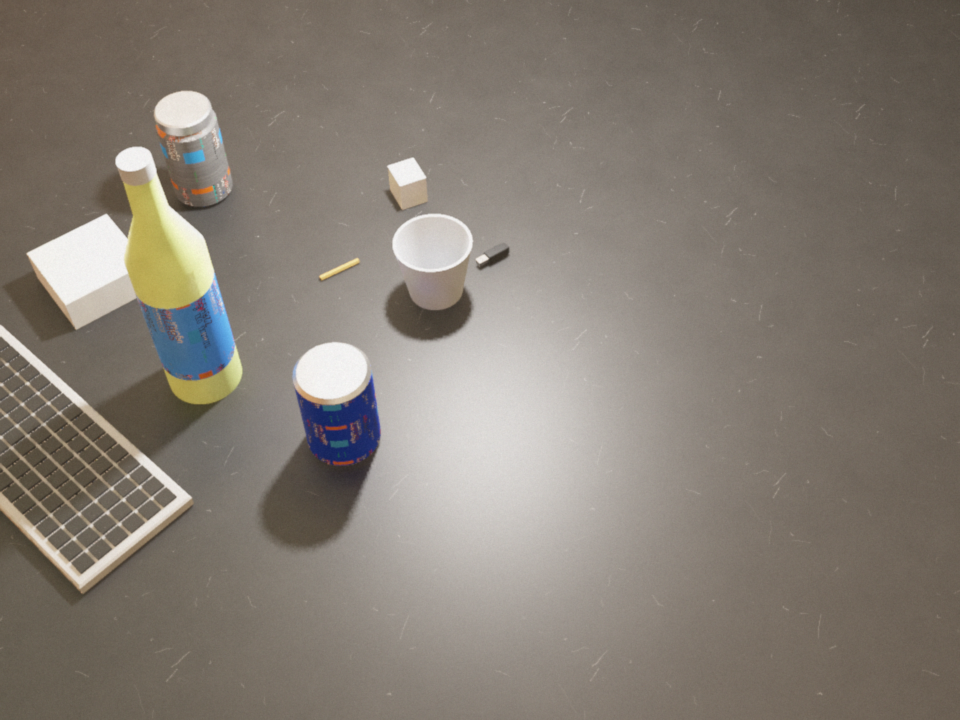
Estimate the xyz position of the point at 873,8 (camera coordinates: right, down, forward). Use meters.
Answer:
(0.542, -0.484, 1.610)

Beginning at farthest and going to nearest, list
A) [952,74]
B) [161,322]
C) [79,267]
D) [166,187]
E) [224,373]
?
1. [952,74]
2. [166,187]
3. [79,267]
4. [224,373]
5. [161,322]

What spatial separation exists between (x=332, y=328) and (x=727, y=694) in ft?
1.837

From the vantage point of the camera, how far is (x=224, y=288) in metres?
1.311

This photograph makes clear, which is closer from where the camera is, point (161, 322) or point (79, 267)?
point (161, 322)

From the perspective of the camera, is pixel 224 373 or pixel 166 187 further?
pixel 166 187

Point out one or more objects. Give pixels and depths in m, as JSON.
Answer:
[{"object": "jar", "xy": [193, 148], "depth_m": 1.318}, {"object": "box", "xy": [85, 271], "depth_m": 1.274}]

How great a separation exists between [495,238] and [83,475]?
0.522 metres

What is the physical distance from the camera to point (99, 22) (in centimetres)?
162.9

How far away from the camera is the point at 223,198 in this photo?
139.3 cm

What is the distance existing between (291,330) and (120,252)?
8.34 inches

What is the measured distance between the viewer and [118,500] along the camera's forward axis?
112.0cm

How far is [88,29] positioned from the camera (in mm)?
1620

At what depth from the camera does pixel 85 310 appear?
1.268m

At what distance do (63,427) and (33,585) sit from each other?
170 mm

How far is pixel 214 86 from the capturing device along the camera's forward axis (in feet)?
5.037

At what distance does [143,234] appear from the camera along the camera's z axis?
3.424 ft

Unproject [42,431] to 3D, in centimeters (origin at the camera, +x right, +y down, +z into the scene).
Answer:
(-43.8, 7.2, 117.2)
